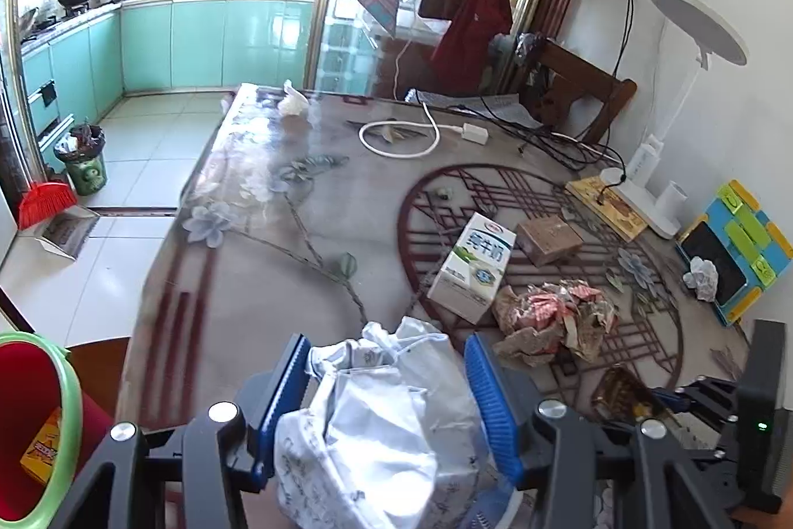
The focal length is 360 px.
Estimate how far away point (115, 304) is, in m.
0.977
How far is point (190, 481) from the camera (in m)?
0.049
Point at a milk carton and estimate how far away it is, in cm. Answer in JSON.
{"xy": [475, 266], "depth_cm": 31.8}
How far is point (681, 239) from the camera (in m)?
0.531
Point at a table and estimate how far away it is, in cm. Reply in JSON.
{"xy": [253, 293], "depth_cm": 29.1}
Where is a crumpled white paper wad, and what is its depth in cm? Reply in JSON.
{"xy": [375, 462], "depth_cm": 7.5}
